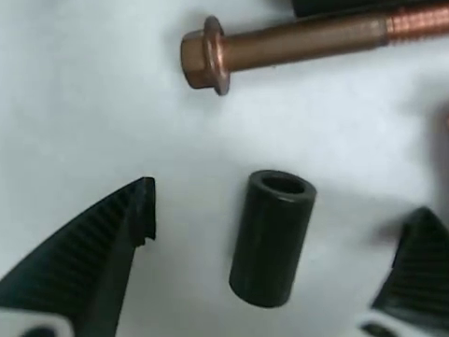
Q1. I'm curious how long the short black sleeve is. Give it in centimetres. Just the number.
A1. 3.8

Q2. Determine the physical width of the short black sleeve. Give it in centimetres. Just the number.
A2. 1.8

Q3. Give the depth of the short black sleeve relative to the camera. Give it in centimetres. Just the number.
A3. 11.1

Q4. Estimate how far from the lens the copper bolt is. Give it in centimetres. Just the number.
A4. 9.8

